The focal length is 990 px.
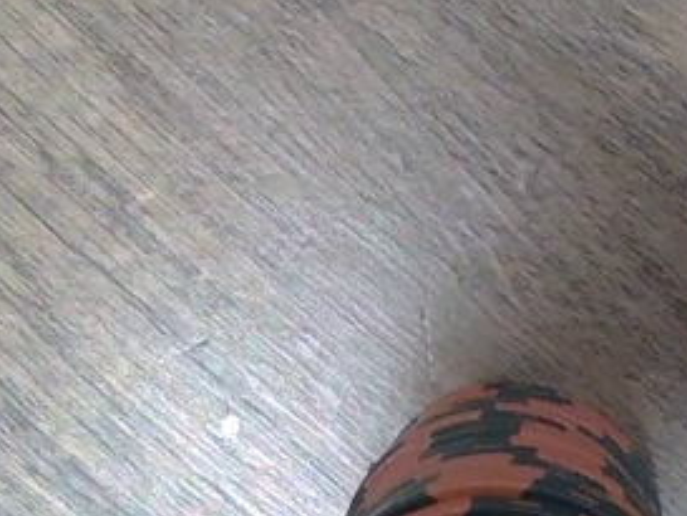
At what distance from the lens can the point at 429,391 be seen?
0.452 feet

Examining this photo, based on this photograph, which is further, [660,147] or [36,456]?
[36,456]

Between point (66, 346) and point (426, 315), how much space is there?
0.177 ft

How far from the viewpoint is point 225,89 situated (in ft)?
0.460

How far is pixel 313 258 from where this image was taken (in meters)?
0.140

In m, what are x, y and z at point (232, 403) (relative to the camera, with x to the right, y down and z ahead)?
(-0.016, 0.021, 0.145)

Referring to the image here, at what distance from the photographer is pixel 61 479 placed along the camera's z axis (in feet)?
0.501

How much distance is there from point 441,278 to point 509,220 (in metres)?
0.012

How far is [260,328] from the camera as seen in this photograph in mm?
143

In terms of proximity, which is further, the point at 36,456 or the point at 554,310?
the point at 36,456

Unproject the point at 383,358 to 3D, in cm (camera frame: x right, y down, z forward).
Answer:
(0.6, 1.4, 13.9)

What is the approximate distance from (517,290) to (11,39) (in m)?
0.080

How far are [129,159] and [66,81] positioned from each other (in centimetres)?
1.4

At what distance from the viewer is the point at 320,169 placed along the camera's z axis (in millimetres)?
138

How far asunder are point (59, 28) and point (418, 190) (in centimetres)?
5.6

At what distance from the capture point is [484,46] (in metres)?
0.131

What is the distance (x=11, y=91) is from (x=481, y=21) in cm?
6.8

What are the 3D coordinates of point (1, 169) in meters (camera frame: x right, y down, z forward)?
(-0.049, -0.013, 0.150)

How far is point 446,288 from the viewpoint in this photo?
135 mm

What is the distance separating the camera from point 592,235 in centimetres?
13.0
